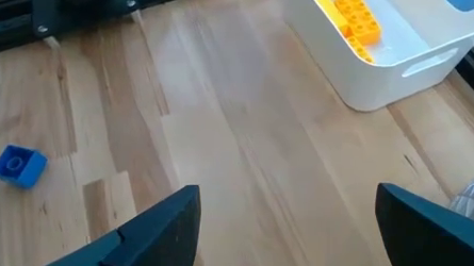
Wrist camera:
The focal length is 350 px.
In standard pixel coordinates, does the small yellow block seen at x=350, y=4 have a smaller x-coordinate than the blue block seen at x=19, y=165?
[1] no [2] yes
1
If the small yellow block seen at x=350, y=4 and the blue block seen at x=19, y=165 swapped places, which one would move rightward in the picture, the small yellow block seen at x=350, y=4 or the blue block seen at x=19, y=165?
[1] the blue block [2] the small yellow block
1
